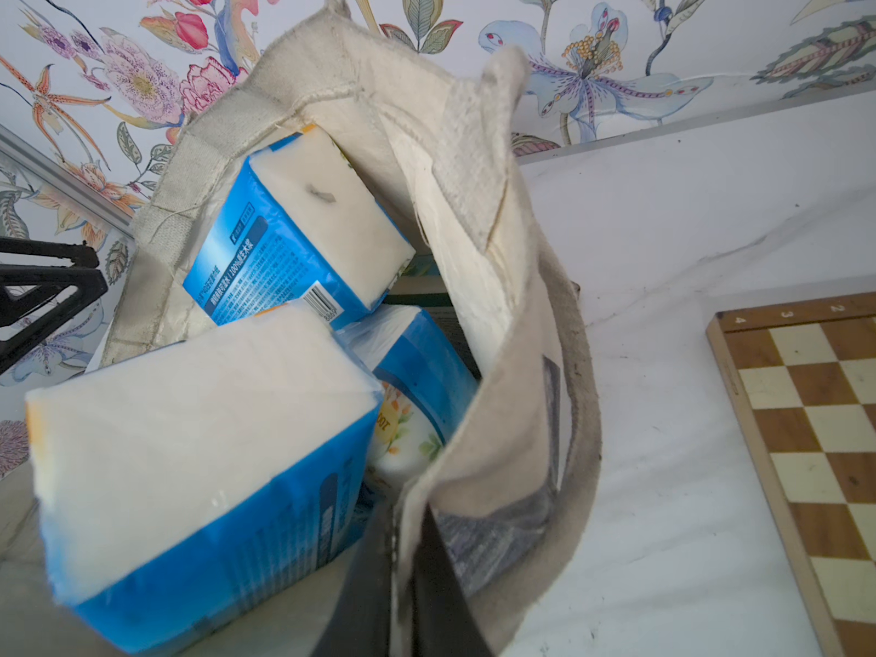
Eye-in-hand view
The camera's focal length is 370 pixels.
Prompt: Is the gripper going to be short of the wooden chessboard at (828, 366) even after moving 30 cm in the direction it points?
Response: no

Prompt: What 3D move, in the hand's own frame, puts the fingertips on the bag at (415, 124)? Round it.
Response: right: 1 cm, up: 9 cm, forward: 10 cm

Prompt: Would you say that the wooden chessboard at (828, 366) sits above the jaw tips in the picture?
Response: yes

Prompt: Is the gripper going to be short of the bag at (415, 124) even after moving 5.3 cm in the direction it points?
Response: yes

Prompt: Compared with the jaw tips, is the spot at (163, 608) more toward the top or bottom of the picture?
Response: bottom

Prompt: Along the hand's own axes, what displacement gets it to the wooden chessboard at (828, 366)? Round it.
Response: right: 27 cm, down: 4 cm, forward: 14 cm

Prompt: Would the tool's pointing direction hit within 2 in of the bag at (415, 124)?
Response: no

